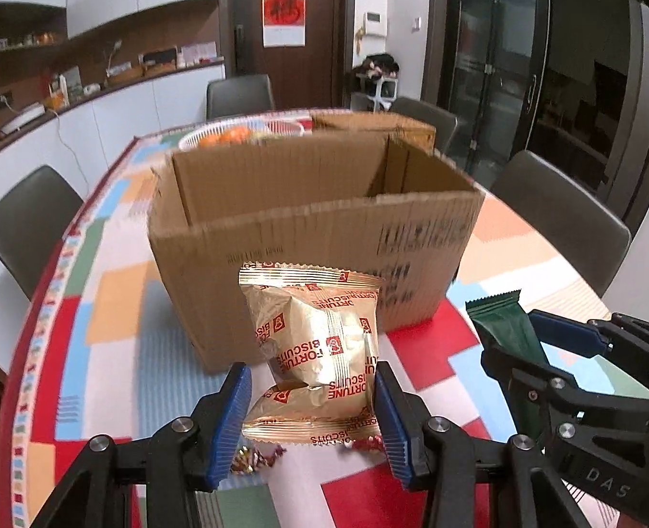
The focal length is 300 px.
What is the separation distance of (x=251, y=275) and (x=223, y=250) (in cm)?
4.5

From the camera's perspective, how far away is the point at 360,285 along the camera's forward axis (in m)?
0.132

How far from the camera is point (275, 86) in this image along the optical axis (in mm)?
2081

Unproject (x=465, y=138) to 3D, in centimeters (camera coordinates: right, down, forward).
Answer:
(89.6, -81.9, 161.2)

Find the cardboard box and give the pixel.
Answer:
(313, 236)

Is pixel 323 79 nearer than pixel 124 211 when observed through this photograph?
No

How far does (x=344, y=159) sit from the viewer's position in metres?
0.300

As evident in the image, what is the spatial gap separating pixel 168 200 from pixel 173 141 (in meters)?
0.797

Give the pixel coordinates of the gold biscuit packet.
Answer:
(318, 347)

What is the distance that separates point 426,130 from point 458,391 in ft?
1.832

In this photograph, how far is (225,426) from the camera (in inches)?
2.93

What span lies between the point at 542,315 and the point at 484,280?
8.73 inches

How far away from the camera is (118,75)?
4.203 ft

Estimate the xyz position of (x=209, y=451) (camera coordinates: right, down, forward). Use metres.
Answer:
(-0.030, 0.049, 0.062)

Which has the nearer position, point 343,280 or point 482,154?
point 343,280

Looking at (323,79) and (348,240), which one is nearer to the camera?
(348,240)

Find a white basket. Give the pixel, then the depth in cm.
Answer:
(237,132), 56.9 cm

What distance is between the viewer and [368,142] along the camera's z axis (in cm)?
29.6

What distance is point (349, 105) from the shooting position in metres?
2.204

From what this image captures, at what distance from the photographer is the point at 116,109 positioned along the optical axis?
135.4cm
